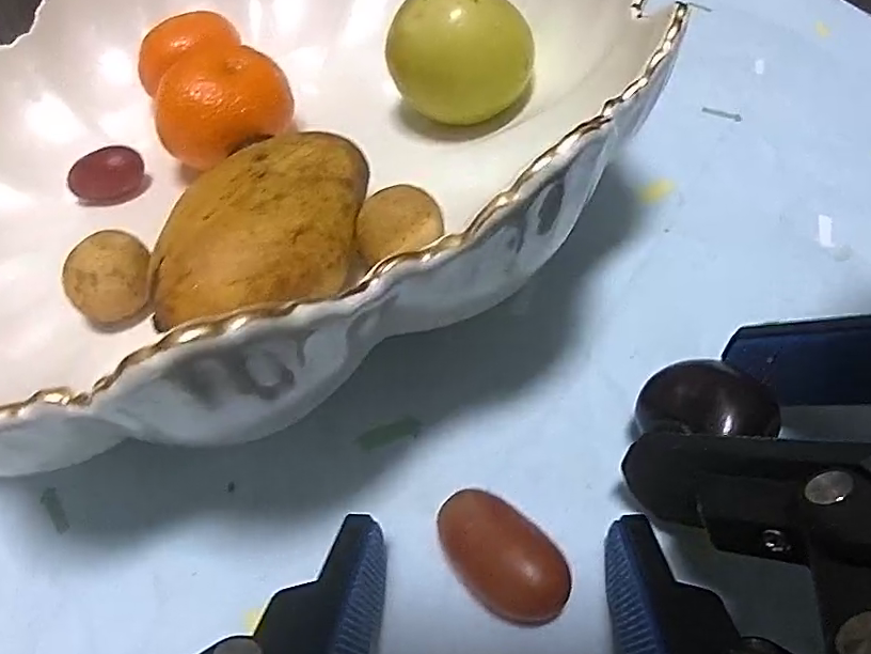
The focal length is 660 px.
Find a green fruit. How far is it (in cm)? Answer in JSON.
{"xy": [458, 50], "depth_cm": 18.1}
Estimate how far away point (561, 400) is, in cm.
14.9
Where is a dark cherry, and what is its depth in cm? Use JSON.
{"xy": [703, 400], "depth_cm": 12.3}
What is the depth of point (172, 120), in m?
0.179
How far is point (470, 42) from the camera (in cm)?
18.0
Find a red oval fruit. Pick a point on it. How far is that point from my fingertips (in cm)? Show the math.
Where the fingertips would meet: pixel (493, 534), depth ≈ 13.1 cm
Red oval fruit: pixel (503, 569), depth ≈ 11.3 cm
Ahead = object depth - fingertip depth = 11.3 - 13.1 = -1.8 cm
Right of the fingertips ≈ 0.2 cm
Down from the fingertips ≈ 0.2 cm
Straight-line distance = √(ahead² + right² + down²) = √((-1.8)² + 0.2² + 0.2²) = 1.8 cm
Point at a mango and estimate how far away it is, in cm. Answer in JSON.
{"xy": [260, 248], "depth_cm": 12.9}
